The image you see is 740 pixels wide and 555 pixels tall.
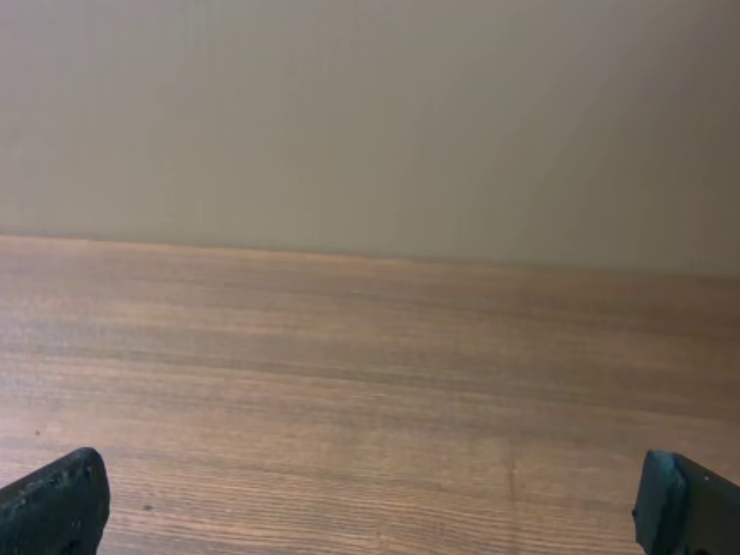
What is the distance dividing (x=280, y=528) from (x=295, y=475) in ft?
0.13

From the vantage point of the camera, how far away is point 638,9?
1.666ft

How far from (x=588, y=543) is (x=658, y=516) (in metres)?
0.24

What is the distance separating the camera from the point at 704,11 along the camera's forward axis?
0.50 m

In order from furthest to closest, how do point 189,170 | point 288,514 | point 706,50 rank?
point 189,170 > point 706,50 > point 288,514

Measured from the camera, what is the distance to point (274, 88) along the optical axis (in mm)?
572

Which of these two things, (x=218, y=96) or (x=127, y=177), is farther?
(x=127, y=177)

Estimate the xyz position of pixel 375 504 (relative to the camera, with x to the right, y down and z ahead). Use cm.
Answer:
(0.4, 13.1, 32.2)

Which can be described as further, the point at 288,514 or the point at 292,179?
the point at 292,179

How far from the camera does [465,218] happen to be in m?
0.61

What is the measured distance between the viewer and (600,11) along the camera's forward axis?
512 mm

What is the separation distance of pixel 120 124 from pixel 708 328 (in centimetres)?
62.9

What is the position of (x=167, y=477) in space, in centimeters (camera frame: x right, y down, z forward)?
(-12.2, 12.0, 33.7)

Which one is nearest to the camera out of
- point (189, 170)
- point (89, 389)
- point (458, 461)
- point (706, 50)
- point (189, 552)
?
point (189, 552)

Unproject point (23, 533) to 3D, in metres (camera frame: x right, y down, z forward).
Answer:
(-0.046, 0.034, 0.074)

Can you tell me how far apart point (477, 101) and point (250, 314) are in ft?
1.01

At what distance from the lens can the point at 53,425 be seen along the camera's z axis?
1.231 feet

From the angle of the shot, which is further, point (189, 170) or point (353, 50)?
point (189, 170)

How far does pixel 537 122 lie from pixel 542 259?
154 mm

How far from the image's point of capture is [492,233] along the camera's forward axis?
0.62m

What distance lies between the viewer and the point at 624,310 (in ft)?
1.75

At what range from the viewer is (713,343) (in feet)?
1.59

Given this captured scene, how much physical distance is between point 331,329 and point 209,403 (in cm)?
13.1
